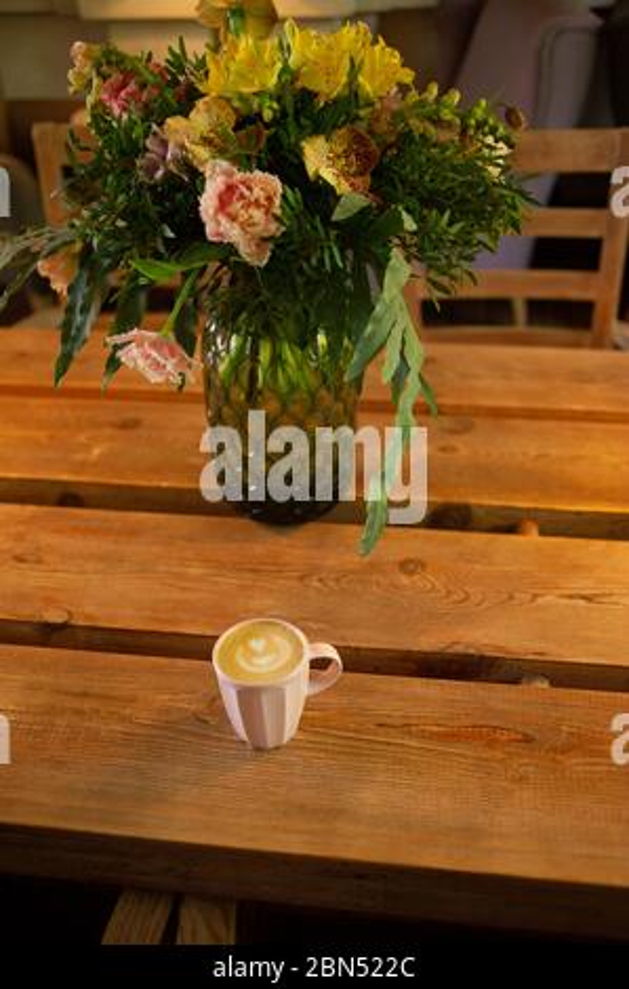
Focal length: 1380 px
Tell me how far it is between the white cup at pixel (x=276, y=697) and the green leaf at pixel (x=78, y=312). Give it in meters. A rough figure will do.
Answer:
about 0.43 m
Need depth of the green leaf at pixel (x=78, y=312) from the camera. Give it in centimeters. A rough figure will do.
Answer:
about 136 cm
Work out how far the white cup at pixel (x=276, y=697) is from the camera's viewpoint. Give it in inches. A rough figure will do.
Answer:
about 48 in
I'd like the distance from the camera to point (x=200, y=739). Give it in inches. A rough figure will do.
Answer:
about 50 in
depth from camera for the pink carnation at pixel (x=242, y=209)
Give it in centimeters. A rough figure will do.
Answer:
about 122 cm
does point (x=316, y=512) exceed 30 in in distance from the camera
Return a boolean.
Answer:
true
